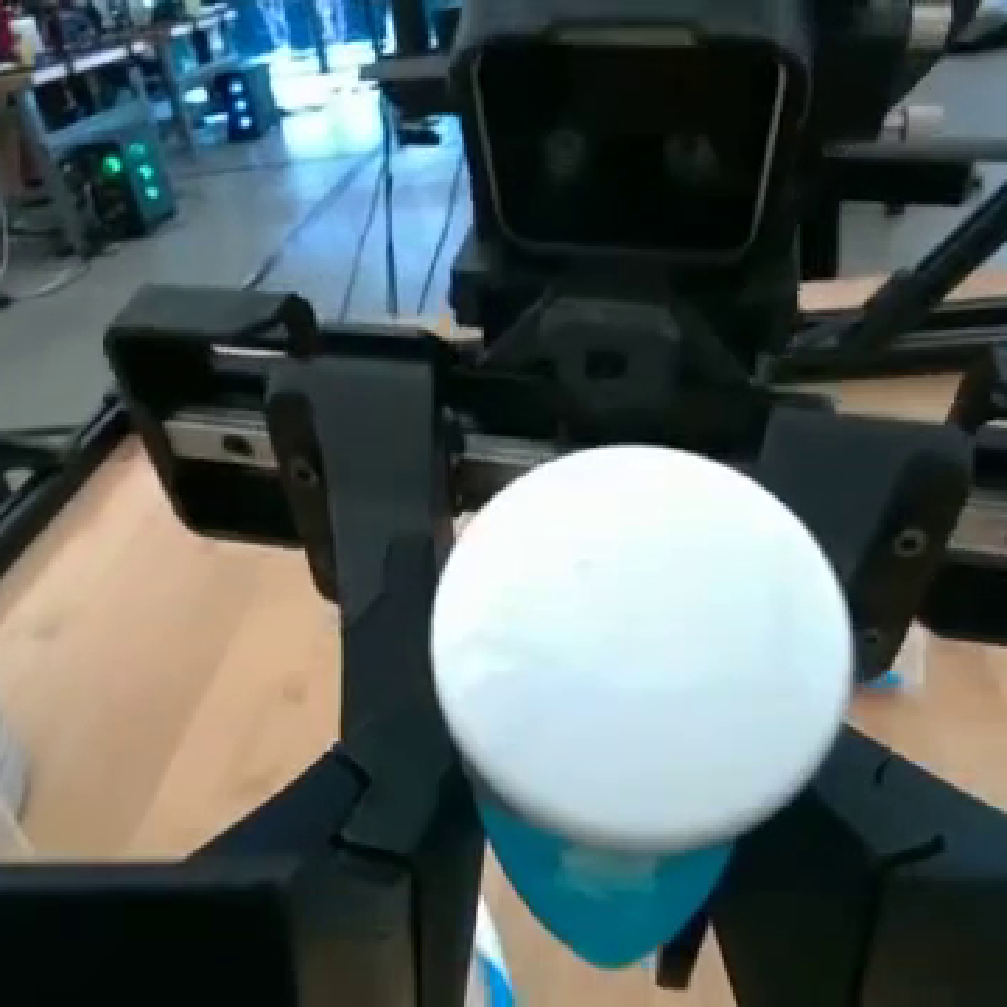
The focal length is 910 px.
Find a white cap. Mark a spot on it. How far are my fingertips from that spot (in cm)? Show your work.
Where the fingertips would meet: at (575, 671), depth ≈ 11.0 cm
White cap: at (641, 616), depth ≈ 5.0 cm
Forward = object depth - fingertip depth = 5.0 - 11.0 = -6.0 cm
Right of the fingertips ≈ -0.2 cm
Down from the fingertips ≈ -1.3 cm
Total distance = √(forward² + right² + down²) = √((-6.0)² + (-0.2)² + (-1.3)²) = 6.1 cm
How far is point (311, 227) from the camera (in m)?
4.12
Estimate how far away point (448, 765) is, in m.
0.07
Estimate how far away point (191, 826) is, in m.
0.34
